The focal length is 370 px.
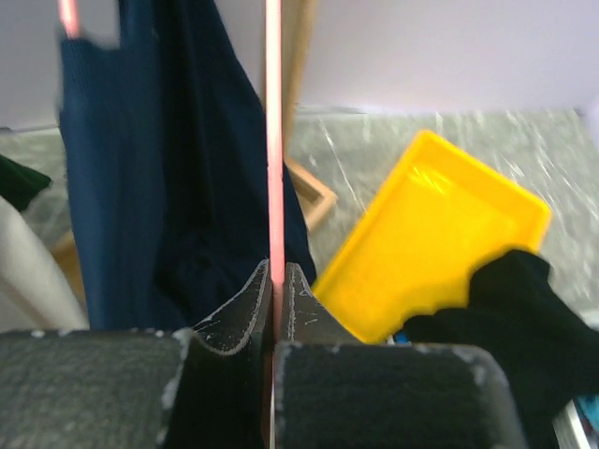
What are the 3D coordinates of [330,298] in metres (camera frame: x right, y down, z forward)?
(0.048, 0.107, 0.544)

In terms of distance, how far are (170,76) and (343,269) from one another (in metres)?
0.352

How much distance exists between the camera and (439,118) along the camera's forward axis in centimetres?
72.2

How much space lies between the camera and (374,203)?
0.550 m

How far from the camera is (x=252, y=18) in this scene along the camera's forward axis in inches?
20.30

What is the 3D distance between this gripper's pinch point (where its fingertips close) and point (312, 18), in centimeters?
27.7

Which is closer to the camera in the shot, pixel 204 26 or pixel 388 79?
pixel 204 26

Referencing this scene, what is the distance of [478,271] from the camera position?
22.36 inches

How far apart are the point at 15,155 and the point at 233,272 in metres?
0.427

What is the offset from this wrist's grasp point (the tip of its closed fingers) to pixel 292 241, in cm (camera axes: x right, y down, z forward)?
(-0.2, 0.3, 35.5)

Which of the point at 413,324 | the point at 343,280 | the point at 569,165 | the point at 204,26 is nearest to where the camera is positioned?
the point at 204,26

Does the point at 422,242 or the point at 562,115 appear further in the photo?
the point at 562,115

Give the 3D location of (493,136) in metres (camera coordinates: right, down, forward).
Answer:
(0.389, -0.181, 0.723)

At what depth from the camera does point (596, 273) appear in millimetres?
628

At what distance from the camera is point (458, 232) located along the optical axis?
0.620 metres

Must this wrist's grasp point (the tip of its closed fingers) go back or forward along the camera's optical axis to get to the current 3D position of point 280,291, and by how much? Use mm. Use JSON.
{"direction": "back", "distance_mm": 39}

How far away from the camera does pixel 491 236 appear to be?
62.5 centimetres

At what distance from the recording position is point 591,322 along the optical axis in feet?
1.649

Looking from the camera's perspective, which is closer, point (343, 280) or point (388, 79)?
point (343, 280)

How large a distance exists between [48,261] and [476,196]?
2.098 feet

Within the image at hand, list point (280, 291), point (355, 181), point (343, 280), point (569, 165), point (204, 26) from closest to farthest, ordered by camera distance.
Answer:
point (280, 291) → point (204, 26) → point (343, 280) → point (355, 181) → point (569, 165)

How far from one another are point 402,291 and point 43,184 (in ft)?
1.701

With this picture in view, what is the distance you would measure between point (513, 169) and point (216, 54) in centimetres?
59.2

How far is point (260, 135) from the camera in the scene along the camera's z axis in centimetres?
45.0

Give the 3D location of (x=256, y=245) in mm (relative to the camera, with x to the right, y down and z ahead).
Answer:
(-56, 25, 494)

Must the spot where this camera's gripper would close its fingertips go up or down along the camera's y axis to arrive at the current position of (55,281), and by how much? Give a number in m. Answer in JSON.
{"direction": "down", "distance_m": 0.034}

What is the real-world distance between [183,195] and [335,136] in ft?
1.064
